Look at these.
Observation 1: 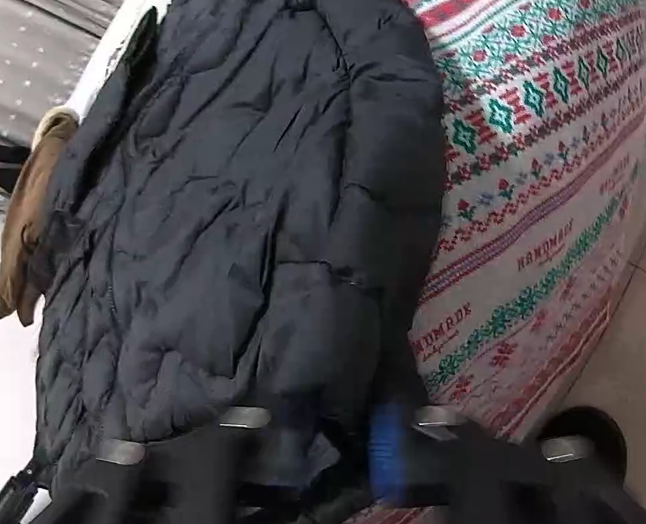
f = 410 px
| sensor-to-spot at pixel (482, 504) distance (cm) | 6 |
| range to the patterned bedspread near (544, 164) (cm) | 16 |
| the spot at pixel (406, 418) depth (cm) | 9 |
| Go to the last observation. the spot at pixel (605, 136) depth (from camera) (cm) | 17 |
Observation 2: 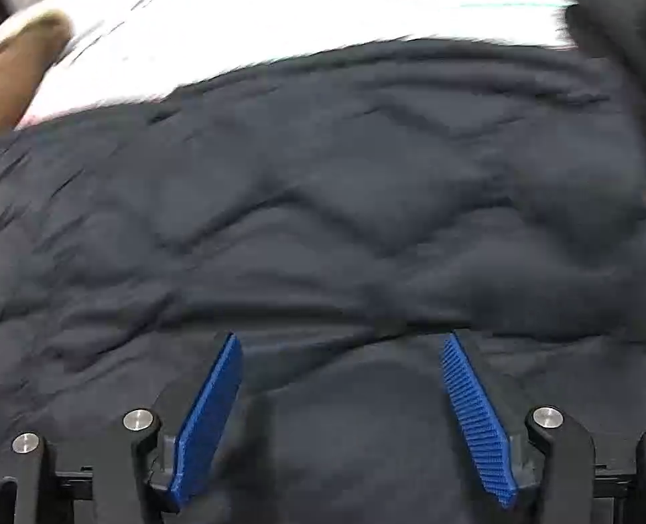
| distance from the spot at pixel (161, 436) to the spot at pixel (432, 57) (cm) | 22 |
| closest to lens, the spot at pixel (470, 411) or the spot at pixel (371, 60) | spot at pixel (470, 411) |
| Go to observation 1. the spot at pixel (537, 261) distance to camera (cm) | 18 |
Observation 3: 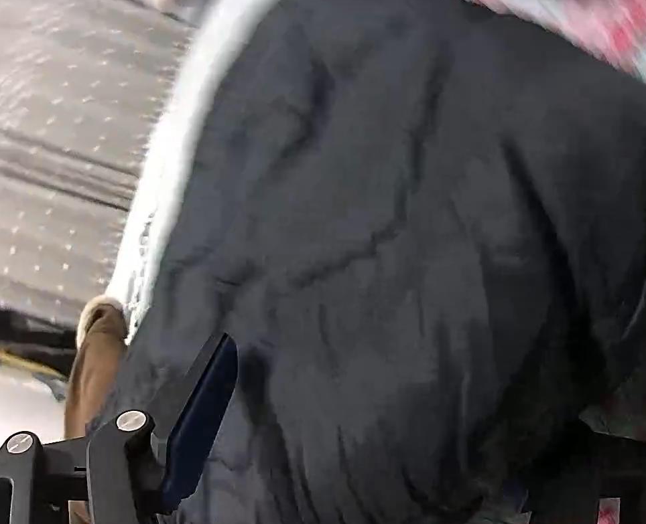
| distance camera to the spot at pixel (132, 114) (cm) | 220 |
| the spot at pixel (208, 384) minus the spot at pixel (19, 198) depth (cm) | -182 |
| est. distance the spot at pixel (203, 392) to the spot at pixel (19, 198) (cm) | 256 |
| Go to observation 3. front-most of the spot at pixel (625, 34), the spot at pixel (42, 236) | spot at pixel (625, 34) |
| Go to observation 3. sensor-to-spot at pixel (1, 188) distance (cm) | 184 |
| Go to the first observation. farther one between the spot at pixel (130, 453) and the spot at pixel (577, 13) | spot at pixel (577, 13) |
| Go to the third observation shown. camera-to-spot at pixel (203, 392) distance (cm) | 8 |
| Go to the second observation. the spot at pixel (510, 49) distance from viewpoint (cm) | 19 |
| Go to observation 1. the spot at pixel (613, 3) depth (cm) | 14 |
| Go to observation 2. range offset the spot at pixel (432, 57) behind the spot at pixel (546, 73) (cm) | 3 |
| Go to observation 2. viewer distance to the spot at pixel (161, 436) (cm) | 7 |
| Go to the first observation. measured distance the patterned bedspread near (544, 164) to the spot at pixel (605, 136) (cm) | 5 |
